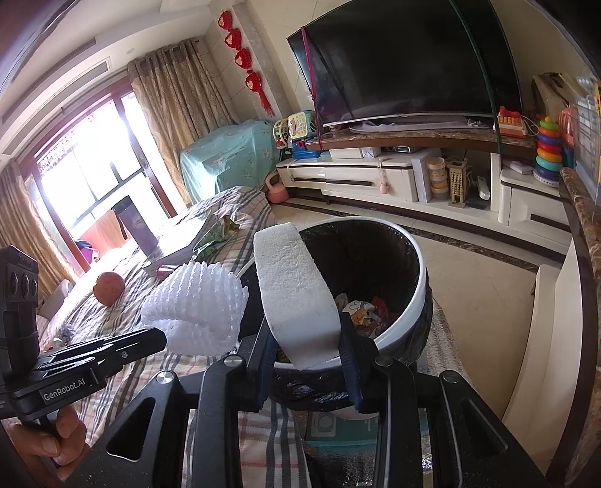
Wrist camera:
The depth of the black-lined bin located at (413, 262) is 20.6 cm.
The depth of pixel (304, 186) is 163.2 cm.
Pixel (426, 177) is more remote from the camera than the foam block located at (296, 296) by 79.8 cm.
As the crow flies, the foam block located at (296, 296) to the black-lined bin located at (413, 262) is 15.2 cm.
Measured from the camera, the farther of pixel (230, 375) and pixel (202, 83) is pixel (202, 83).
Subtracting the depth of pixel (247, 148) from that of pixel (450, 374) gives -163.4 cm.
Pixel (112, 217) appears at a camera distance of 280.1 cm.
